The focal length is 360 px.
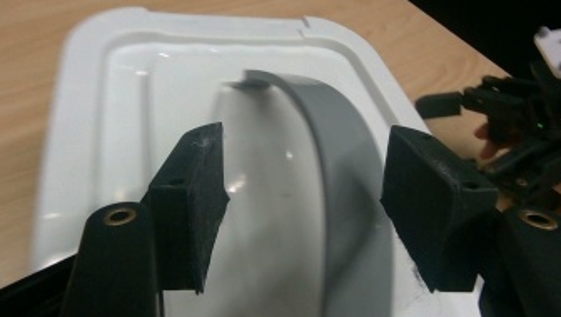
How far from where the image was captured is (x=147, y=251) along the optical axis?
0.06m

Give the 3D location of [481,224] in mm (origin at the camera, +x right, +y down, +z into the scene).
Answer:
(42, 14, 77)

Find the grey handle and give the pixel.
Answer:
[339, 192]

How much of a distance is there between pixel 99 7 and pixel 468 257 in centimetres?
42.6

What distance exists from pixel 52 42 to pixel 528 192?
16.68 inches

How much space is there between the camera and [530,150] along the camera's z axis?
10.38 inches

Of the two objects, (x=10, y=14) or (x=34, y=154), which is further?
(x=10, y=14)

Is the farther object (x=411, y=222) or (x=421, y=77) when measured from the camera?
(x=421, y=77)

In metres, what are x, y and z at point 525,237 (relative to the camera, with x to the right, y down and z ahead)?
(0.043, 0.014, 0.065)

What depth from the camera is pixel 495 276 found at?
0.07m

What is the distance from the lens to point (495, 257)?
0.242 feet

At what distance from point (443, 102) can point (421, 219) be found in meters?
0.28

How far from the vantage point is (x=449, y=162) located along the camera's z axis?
0.08 m

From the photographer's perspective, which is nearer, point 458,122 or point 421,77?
point 458,122

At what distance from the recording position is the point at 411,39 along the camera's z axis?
0.50m

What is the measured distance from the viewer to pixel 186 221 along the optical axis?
0.245 ft

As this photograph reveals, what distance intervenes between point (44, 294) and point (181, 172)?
0.108 ft

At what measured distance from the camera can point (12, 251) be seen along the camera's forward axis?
0.742 ft
